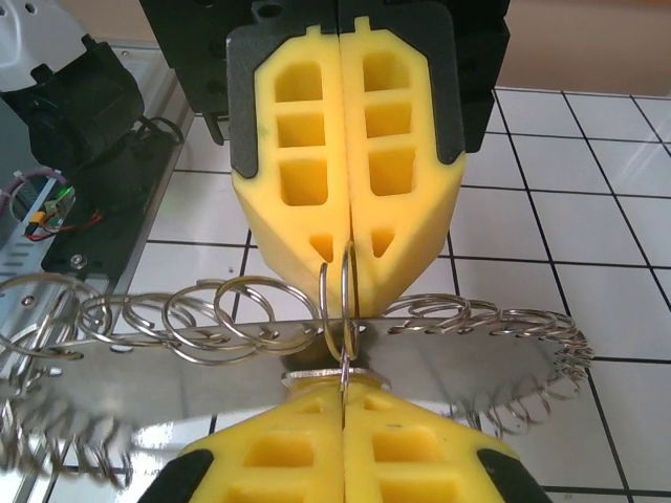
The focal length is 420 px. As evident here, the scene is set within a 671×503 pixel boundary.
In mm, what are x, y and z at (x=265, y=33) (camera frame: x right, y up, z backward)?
(-16, 53, -97)

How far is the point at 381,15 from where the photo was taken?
0.313ft

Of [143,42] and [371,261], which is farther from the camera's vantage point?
[143,42]

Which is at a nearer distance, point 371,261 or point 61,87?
point 371,261

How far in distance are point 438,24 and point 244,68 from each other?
45 millimetres

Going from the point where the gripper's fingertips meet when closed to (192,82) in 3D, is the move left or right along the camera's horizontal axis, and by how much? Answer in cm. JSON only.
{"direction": "left", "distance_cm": 4.7}

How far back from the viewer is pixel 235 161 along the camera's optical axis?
0.090 meters

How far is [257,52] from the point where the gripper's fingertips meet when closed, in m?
0.084

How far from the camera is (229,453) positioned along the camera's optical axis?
63 mm

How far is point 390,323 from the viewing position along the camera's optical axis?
91mm

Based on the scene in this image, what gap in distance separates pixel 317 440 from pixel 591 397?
34.5 cm

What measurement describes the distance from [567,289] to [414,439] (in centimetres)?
37.9

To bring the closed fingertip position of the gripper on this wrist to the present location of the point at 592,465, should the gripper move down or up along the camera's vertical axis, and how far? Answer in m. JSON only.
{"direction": "down", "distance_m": 0.119}

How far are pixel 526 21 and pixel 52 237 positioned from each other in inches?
25.05

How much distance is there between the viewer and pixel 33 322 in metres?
0.345

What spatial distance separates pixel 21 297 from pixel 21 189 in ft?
0.455

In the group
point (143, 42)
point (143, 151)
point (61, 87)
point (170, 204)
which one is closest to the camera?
point (61, 87)

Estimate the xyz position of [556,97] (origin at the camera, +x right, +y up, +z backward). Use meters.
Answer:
(0.311, 0.222, -0.577)

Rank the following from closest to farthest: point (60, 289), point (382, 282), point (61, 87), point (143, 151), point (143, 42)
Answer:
point (382, 282), point (61, 87), point (60, 289), point (143, 151), point (143, 42)

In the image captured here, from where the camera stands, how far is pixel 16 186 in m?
0.425

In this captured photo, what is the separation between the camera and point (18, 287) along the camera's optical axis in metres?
0.363

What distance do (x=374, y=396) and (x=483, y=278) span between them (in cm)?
33.7

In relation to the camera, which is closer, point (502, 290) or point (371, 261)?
point (371, 261)

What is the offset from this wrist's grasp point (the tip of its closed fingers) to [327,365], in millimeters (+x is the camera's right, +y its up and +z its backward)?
(-4, 7, -9)

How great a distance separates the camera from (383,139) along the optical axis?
0.089 m

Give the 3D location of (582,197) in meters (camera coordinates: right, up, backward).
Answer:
(0.278, 0.066, -0.462)

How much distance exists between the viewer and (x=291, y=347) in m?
0.097
